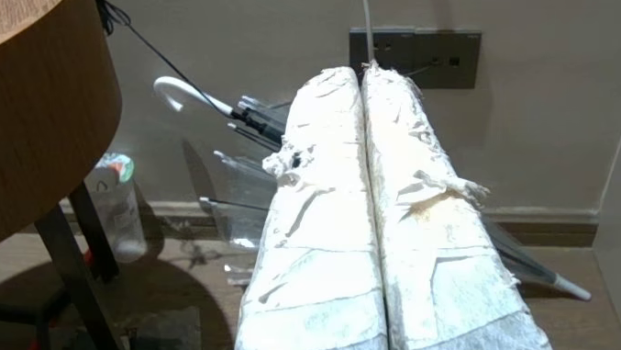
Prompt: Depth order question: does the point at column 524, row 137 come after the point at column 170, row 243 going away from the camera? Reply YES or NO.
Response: NO

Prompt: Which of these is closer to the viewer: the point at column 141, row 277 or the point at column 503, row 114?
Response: The point at column 503, row 114.

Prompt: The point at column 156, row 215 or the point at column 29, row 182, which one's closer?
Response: The nearer one is the point at column 29, row 182.

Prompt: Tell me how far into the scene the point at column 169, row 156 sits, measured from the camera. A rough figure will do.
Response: The camera is 981 millimetres from the point at column 169, row 156.

